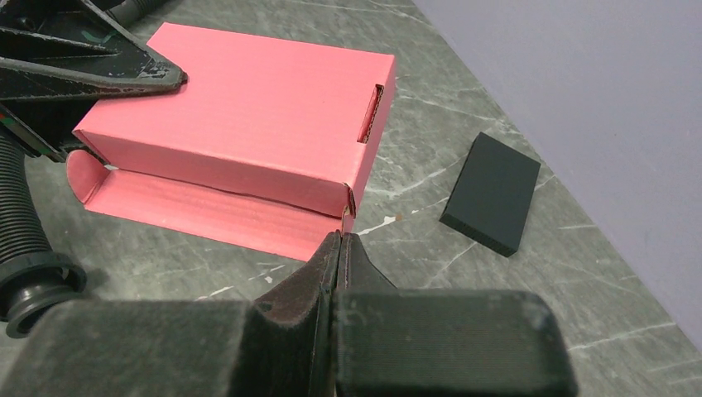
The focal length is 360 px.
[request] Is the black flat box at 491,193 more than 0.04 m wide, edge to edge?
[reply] yes
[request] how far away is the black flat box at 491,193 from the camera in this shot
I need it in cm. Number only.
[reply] 48
